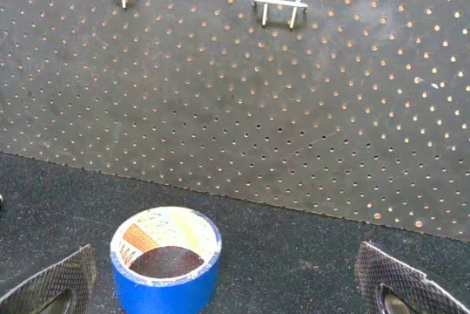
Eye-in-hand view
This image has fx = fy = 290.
Q1. Which way should I slide the picture under the crop box to centre the tape roll, right or left?
A1. Right

Q2. Shifting the gripper to the camera's right: is that moving closer to the tape roll?
A2. No

Q3. Would a line sliding down from the top of the photo reach the blue tape before the tape roll?
A3. No

Q4. The pegboard near (331,117) would fall on which page of a book spread, right or left, if the image is printed mirrored?
A4. Left

